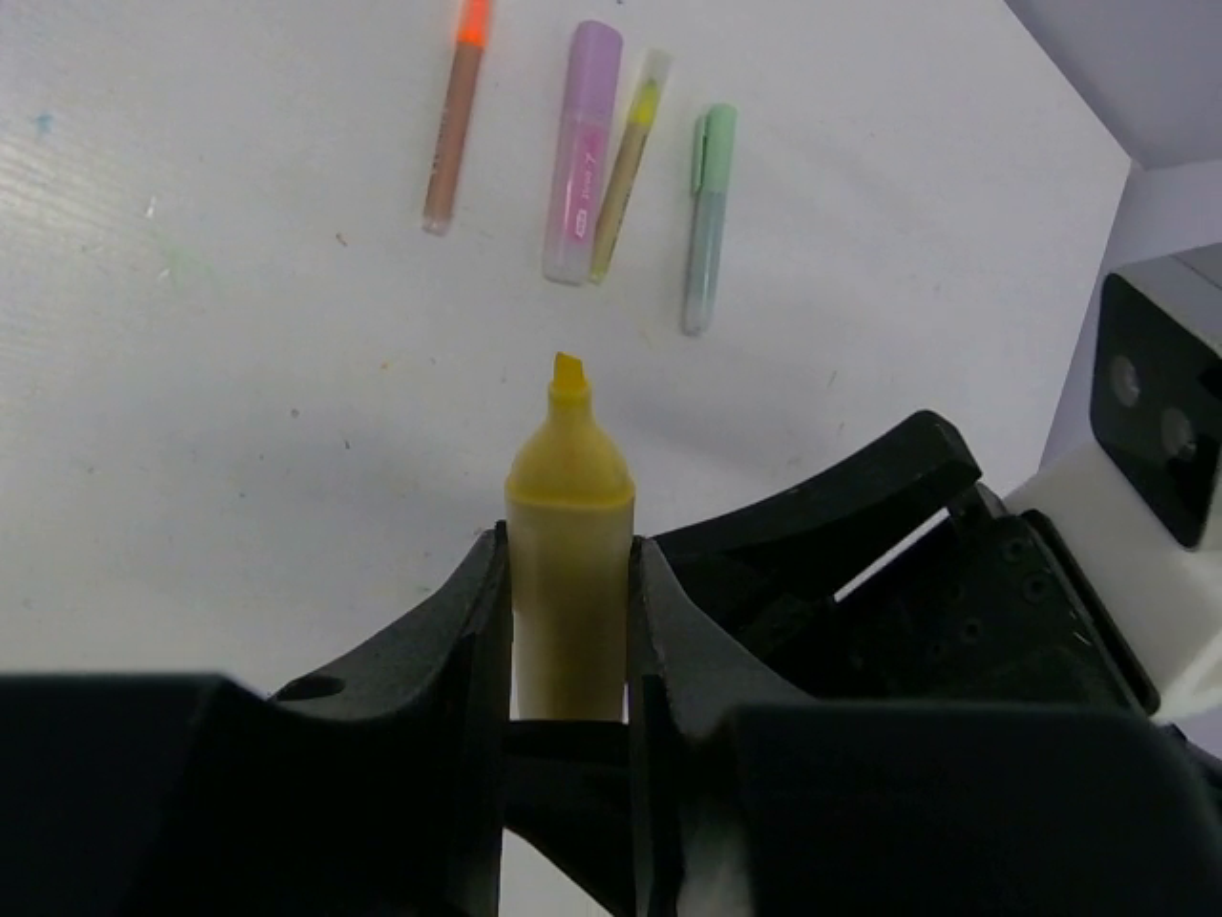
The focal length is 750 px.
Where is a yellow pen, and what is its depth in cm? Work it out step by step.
Location: (646, 100)
Opposite edges: (593, 281), (660, 52)
Apparent span = sqrt((660 - 593)^2 + (281 - 52)^2) = 239 px
Actual span: about 12.4 cm
Distance = focal length * actual span / apparent span = 750 * 12.4 / 239 = 38.9 cm
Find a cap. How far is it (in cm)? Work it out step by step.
Location: (596, 52)
Opposite edges: (570, 66), (617, 72)
Apparent span = sqrt((617 - 570)^2 + (72 - 66)^2) = 47 px
Actual span: about 2.3 cm
Distance = focal length * actual span / apparent span = 750 * 2.3 / 47 = 36.7 cm
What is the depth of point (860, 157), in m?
0.470
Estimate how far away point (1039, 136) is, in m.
0.570
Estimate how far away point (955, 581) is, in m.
0.154
